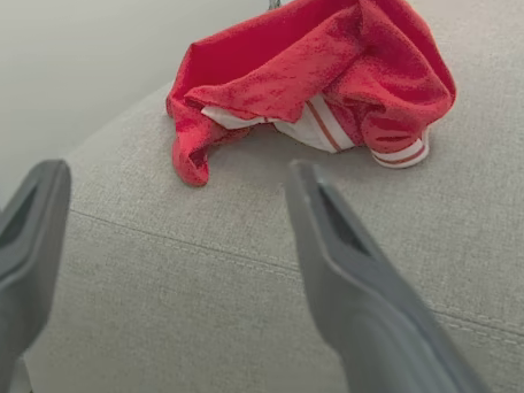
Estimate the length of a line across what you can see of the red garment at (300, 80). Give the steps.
Physical size: about 19.2 cm
Edges: (170, 92), (446, 67)
Size in the image = sqrt((446 - 170)^2 + (92 - 67)^2) = 277 px
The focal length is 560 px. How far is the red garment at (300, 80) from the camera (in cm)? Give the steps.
Depth = focal length * physical size / size in the image = 560 * 19.2 / 277 = 38.8 cm
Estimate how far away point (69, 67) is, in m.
0.836
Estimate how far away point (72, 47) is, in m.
0.835
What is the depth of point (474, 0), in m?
0.710
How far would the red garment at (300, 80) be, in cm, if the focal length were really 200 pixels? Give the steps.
Depth = focal length * physical size / size in the image = 200 * 19.2 / 277 = 13.9 cm
